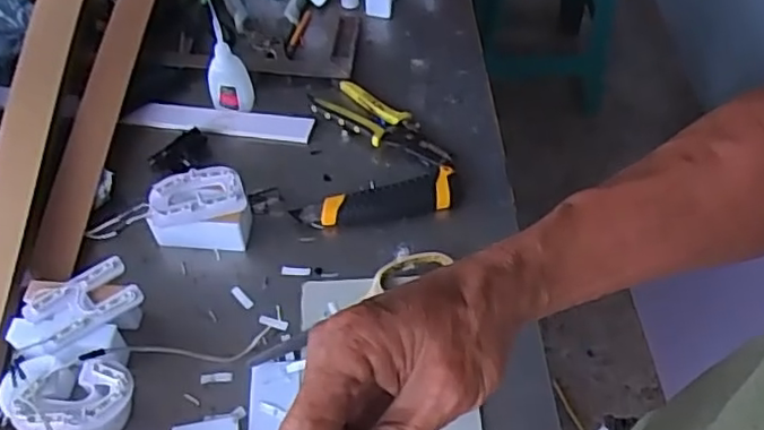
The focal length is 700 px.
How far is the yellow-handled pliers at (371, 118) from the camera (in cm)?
72.6
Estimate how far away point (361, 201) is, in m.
0.65
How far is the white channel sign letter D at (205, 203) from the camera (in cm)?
63.9
